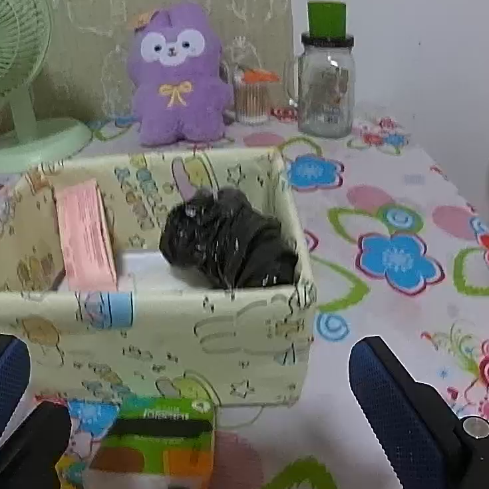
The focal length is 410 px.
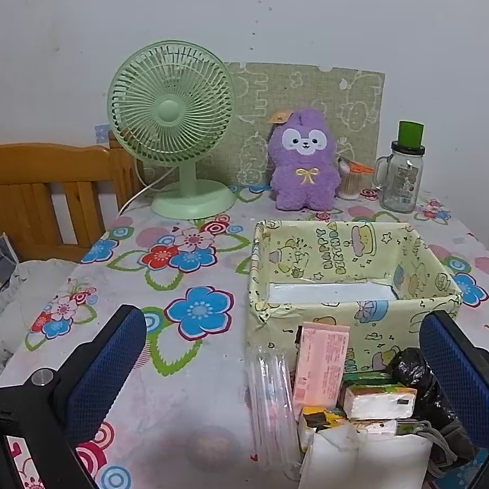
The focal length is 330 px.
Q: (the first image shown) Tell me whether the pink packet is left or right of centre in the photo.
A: left
